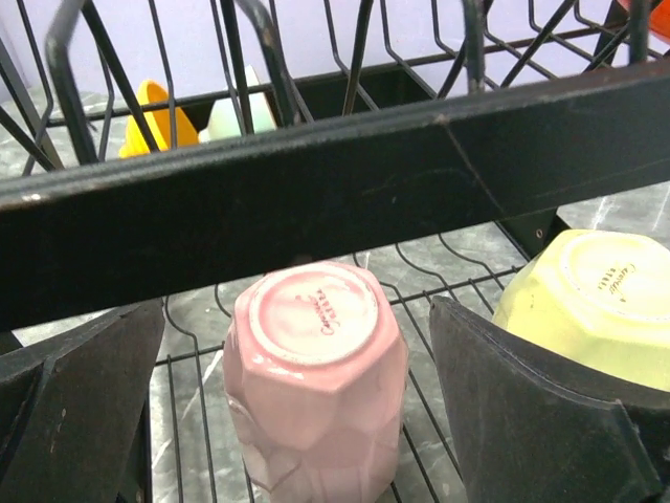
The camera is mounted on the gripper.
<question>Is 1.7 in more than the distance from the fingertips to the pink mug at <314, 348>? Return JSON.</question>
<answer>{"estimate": true}</answer>
